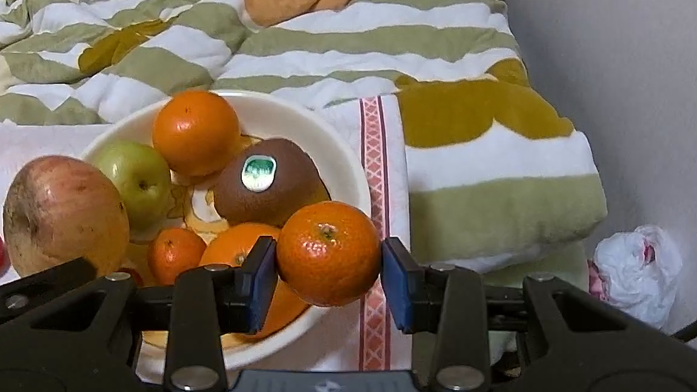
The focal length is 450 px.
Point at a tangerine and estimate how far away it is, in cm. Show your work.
Position in the image: (329, 252)
Endpoints: (328, 201), (328, 307)
Span in pixels = 307 - 201 = 106 px
Real span ≈ 3.3 cm
Distance from the camera = focal length * real span / span in pixels = 450 * 3.3 / 106 = 14.0 cm
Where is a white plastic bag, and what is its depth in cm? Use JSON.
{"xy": [634, 276], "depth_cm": 50.0}
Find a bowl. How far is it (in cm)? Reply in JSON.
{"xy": [350, 162], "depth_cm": 27.1}
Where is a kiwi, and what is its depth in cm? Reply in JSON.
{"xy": [268, 183], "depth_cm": 24.9}
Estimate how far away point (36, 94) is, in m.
0.68
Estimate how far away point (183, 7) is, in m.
0.84
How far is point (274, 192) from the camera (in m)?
0.25
